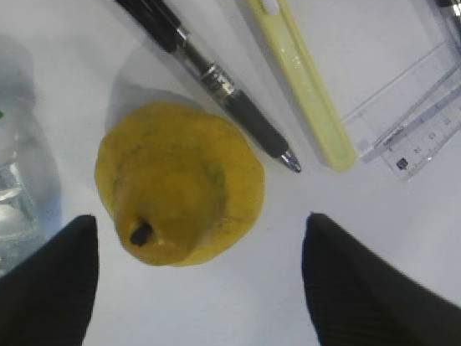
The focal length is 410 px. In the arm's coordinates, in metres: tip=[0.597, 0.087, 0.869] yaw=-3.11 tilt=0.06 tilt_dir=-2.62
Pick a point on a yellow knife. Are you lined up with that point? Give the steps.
Yellow knife: at (294, 65)
Where the gripper would land: (198, 218)
Error right in the picture ≈ 0.048 m
Error up in the picture ≈ 0.036 m
Picture right, in the arm's axes = (cos(yaw), sin(yaw)) = (cos(-3.11), sin(-3.11)) = (-1.000, -0.032)
Picture up, in the arm's axes = (-sin(yaw), cos(yaw)) = (0.032, -1.000)
Move = error right * picture right + error up * picture up = 0.048 * (-1.000, -0.032) + 0.036 * (0.032, -1.000) = (-0.047, -0.038) m
Goal = tip + move = (0.597, 0.087) + (-0.047, -0.038) = (0.550, 0.049) m
Distance to move = sqrt((-0.047)^2 + (-0.038)^2) = 0.060 m
Lined up (within 0.02 m)? 0.060 >= 0.02, so no
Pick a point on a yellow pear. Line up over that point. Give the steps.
Yellow pear: at (177, 183)
Where the gripper would land: (198, 218)
Error right in the picture ≈ -0.007 m
Error up in the picture ≈ 0.009 m
Picture right, in the arm's axes = (cos(yaw), sin(yaw)) = (cos(-3.11), sin(-3.11)) = (-1.000, -0.032)
Picture up, in the arm's axes = (-sin(yaw), cos(yaw)) = (0.032, -1.000)
Move = error right * picture right + error up * picture up = -0.007 * (-1.000, -0.032) + 0.009 * (0.032, -1.000) = (0.007, -0.009) m
Goal = tip + move = (0.597, 0.087) + (0.007, -0.009) = (0.604, 0.078) m
Distance to move = sqrt(0.007^2 + (-0.009)^2) = 0.011 m
Lined up before moving (within 0.02 m)? 0.011 < 0.02, so yes
